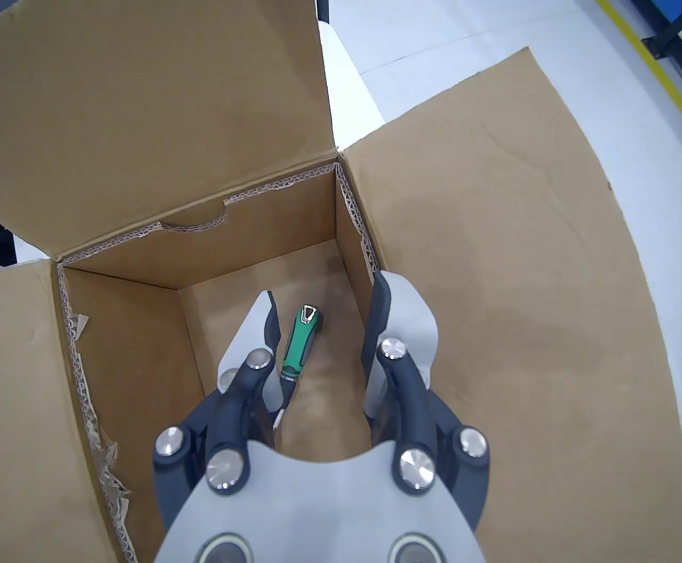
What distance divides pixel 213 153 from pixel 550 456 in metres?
0.26

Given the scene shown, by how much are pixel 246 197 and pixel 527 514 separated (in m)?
0.26

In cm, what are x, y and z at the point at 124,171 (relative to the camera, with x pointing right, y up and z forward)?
(-12.9, 6.4, 15.0)

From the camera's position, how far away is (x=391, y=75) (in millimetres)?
1099

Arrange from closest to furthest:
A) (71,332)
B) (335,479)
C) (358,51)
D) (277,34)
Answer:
(335,479) → (277,34) → (71,332) → (358,51)

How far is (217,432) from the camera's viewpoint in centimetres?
6.9

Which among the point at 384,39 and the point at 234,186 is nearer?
the point at 234,186

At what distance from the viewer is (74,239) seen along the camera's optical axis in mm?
180

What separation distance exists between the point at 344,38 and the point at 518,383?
152.6 centimetres

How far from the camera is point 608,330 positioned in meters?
0.12

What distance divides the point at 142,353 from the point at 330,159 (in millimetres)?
243

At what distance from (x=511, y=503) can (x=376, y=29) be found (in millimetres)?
1646

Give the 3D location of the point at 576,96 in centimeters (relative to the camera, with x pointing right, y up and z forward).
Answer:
(114.2, 85.3, 110.0)

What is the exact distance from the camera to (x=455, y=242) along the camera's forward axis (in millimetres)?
144

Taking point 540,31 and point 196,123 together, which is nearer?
point 196,123

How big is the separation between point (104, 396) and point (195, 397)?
114 millimetres

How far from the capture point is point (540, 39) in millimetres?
1143

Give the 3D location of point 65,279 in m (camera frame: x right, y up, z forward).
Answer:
(-0.206, -0.002, 0.184)

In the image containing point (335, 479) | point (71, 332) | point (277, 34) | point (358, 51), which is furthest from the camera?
point (358, 51)

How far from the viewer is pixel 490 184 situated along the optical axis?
0.466ft

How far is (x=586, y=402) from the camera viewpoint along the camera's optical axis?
119 mm

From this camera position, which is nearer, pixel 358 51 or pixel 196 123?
pixel 196 123

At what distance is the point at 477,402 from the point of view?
134mm
